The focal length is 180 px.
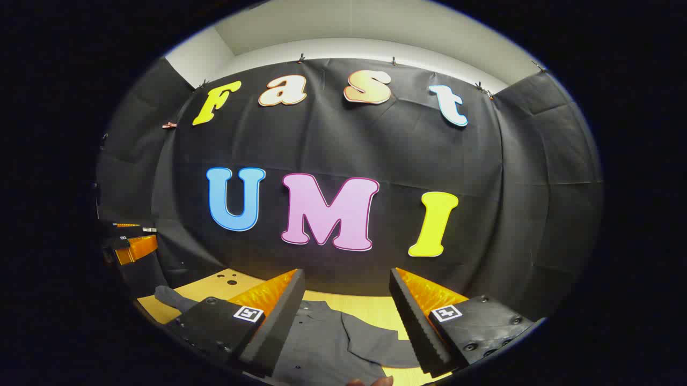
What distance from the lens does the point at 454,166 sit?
2.000ft

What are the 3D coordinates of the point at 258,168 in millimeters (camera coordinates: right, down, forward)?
(-352, -136, 640)

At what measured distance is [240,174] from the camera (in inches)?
24.97

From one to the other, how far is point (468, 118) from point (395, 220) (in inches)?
27.13

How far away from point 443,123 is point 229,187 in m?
1.001

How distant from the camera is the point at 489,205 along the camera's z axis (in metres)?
0.607

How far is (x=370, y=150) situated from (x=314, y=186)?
265 mm

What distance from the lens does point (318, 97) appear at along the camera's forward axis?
63.1 centimetres

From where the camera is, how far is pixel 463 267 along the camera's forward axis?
0.640 metres

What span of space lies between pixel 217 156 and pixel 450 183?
1045 mm

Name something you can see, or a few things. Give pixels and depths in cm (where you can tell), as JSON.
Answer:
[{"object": "black cloth wall", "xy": [343, 134], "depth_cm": 63.0}, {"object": "sleeve", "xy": [384, 343]}]

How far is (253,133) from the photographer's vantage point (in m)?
0.636

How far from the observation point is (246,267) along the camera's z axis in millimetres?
715

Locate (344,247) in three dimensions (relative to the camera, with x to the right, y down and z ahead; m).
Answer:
(0.000, 0.225, 0.653)

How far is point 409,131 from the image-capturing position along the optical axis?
61.6cm
